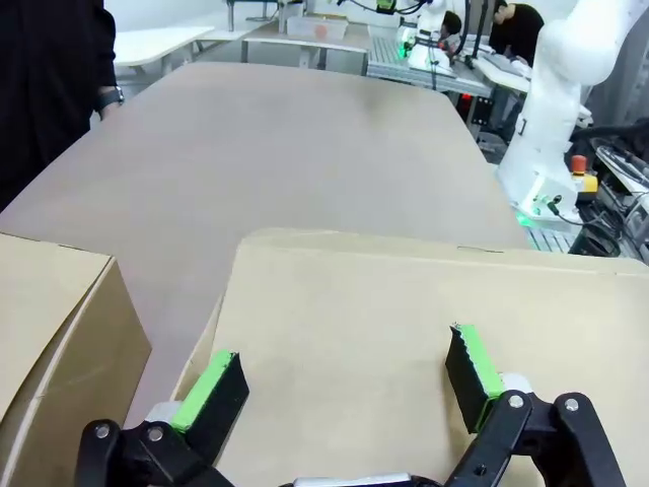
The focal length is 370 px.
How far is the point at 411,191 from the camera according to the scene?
41.1 centimetres

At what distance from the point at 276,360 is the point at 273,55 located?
2.130 m

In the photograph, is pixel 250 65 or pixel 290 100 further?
pixel 250 65

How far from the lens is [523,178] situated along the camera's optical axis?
0.627m

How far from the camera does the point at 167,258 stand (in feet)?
0.961

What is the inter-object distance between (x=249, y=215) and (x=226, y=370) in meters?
0.248

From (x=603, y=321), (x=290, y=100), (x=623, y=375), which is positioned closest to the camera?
(x=623, y=375)

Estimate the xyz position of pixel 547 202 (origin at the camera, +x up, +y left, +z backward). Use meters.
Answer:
(0.091, -0.436, -0.626)

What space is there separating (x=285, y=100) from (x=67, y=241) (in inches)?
16.70

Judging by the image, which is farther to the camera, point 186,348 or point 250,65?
point 250,65

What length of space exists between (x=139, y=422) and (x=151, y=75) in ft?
3.714

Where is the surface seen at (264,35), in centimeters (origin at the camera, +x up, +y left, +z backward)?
(102.0, 28.7, -153.7)

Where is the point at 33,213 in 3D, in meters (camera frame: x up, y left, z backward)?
(0.039, 0.321, -0.316)

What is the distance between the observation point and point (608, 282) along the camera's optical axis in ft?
0.658

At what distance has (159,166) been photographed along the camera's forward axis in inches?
15.72

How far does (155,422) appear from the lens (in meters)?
0.086

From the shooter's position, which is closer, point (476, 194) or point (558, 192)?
point (476, 194)

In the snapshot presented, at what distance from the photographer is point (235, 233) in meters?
0.325

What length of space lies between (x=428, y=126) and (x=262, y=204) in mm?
356

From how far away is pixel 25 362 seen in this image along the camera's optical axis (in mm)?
116

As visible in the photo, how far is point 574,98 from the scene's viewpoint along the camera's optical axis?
0.502 m

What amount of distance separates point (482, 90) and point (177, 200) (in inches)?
62.25

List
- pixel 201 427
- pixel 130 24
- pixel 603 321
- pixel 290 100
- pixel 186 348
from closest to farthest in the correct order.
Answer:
pixel 201 427 < pixel 603 321 < pixel 186 348 < pixel 290 100 < pixel 130 24
